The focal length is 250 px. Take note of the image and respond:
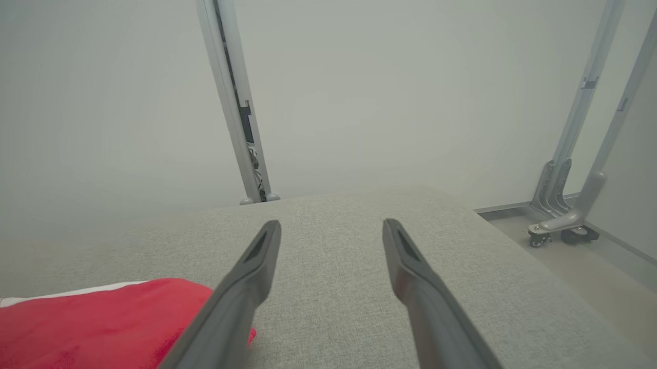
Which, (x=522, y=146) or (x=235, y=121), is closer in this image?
(x=235, y=121)

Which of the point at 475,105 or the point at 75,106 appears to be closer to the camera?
the point at 75,106

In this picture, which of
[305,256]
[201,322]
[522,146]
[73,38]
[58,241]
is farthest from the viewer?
[522,146]

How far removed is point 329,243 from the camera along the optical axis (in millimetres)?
322

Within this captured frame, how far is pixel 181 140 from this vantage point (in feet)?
2.073

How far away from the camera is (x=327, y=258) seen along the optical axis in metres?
0.298

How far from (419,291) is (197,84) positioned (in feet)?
2.221

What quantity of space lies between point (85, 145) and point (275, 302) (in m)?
0.678

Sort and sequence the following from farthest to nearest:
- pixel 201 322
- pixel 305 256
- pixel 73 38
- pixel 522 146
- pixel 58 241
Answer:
pixel 522 146, pixel 73 38, pixel 58 241, pixel 305 256, pixel 201 322

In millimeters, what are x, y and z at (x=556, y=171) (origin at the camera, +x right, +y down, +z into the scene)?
(798, -121, 858)

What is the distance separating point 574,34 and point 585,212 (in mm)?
525

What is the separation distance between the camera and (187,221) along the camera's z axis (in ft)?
1.319

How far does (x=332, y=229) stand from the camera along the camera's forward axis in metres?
0.352

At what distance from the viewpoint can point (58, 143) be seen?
57.8cm

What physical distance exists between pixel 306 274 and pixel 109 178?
2.180 ft

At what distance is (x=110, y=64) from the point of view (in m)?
0.528

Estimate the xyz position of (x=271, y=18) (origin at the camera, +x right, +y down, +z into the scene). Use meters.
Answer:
(-0.123, -0.410, 0.545)

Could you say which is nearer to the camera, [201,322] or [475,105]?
[201,322]

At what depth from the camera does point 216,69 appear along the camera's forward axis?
575 millimetres

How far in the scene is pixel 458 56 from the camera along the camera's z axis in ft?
2.105

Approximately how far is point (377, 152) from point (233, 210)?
1.525 feet

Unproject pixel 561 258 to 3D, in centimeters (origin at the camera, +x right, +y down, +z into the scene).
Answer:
(72.5, 16.1, 76.1)

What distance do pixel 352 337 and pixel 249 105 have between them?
0.590 m
